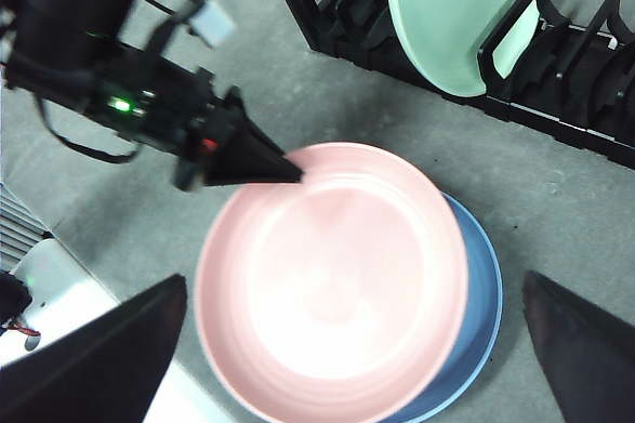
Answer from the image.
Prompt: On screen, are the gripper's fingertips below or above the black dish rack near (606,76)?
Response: Below.

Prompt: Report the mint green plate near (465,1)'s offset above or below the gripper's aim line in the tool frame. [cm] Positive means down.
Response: -5.5

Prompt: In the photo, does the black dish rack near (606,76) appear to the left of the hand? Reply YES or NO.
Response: NO.

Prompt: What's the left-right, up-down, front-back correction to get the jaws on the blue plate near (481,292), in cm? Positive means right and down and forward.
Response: 9.5, 14.6, 20.6

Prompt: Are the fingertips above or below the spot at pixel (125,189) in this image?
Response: Below.

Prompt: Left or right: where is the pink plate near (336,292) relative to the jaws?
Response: left

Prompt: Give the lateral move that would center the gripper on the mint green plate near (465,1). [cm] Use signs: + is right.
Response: 10.0

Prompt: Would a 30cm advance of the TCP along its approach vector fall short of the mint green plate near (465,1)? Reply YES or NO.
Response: YES.

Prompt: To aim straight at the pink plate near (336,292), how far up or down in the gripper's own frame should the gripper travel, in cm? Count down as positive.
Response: 14.5

